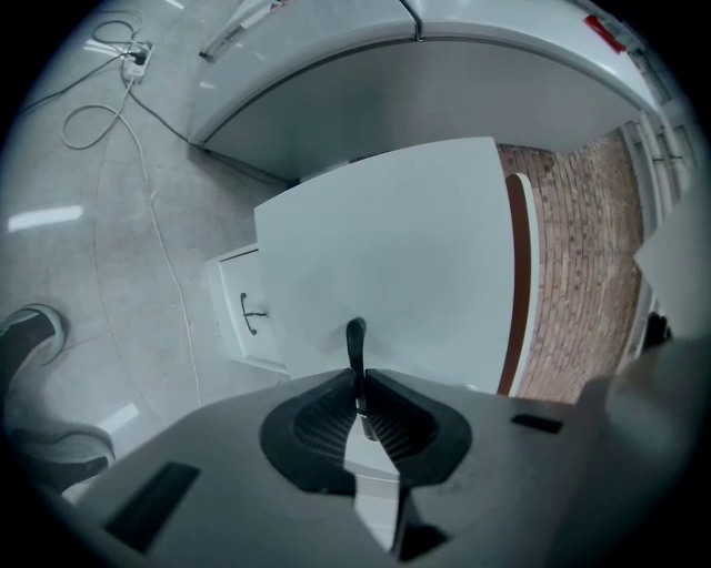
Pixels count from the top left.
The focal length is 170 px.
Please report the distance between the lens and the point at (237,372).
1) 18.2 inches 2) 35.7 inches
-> 1
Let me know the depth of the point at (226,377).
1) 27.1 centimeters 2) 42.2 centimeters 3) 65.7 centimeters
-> 2
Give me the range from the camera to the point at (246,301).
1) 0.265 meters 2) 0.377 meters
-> 2
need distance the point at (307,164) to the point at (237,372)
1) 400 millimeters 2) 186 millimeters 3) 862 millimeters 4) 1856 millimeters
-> 3
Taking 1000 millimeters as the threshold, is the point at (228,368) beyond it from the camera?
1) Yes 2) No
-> 2
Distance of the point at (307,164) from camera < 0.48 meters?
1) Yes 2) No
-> 2
